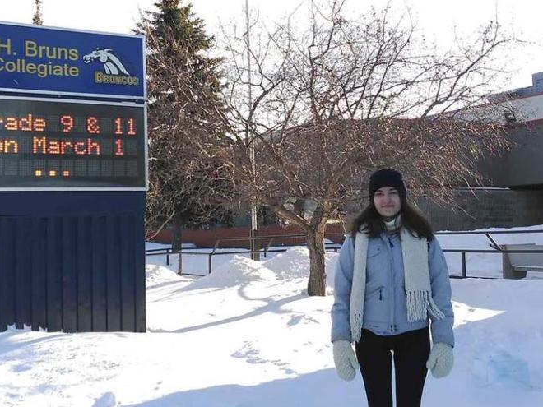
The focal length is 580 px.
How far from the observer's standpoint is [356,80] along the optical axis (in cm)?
991

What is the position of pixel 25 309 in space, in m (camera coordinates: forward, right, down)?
(7.38, -3.19, 1.38)

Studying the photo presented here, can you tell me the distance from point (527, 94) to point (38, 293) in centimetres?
3271

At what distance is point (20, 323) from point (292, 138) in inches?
206

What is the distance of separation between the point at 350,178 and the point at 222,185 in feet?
8.94

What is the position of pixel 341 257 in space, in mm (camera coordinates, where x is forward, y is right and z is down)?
(3429, 409, 317)

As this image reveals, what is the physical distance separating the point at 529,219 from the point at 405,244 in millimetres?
35398

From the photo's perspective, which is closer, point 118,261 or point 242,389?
point 242,389

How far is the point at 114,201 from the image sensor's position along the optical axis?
790 cm

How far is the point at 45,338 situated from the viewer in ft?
22.4

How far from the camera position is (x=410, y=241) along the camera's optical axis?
129 inches

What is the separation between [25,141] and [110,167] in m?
1.14

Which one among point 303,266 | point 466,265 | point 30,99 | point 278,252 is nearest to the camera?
point 30,99

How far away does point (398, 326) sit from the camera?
3231 millimetres

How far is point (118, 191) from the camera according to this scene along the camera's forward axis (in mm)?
7899

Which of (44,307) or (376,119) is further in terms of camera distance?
(376,119)

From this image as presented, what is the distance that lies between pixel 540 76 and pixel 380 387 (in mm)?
41907

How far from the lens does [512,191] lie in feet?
115

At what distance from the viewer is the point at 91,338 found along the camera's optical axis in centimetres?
691

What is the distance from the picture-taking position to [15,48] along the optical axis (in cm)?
754

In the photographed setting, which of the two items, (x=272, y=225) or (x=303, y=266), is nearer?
(x=303, y=266)

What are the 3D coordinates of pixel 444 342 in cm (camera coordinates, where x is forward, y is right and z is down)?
(322, 94, 75)

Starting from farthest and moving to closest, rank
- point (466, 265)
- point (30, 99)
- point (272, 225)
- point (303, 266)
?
point (272, 225), point (466, 265), point (303, 266), point (30, 99)
